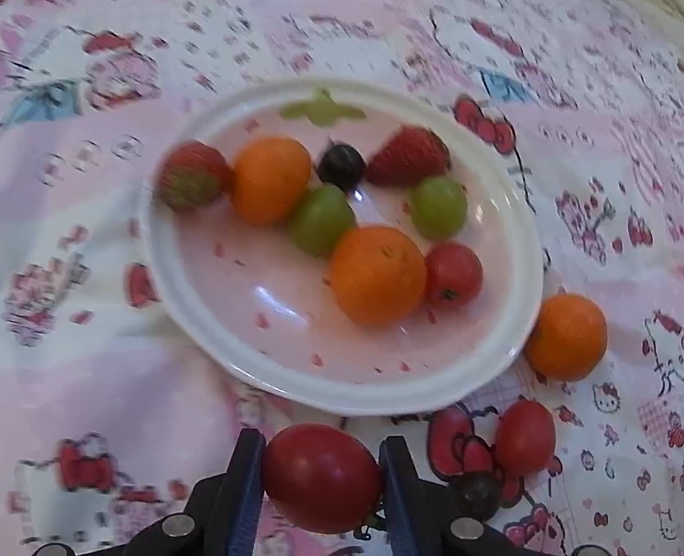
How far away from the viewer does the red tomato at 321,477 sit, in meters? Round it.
In this image, the depth of the red tomato at 321,477 is roughly 0.10 m.
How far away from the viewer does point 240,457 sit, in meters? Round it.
In this image, the depth of point 240,457 is roughly 0.10 m.
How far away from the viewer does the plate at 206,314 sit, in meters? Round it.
In this image, the depth of the plate at 206,314 is roughly 0.16 m.
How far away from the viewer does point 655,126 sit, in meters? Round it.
In this image, the depth of point 655,126 is roughly 0.35 m.
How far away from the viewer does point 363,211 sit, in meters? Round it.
In this image, the depth of point 363,211 is roughly 0.23 m.
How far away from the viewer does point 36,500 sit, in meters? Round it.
In this image, the depth of point 36,500 is roughly 0.11 m.
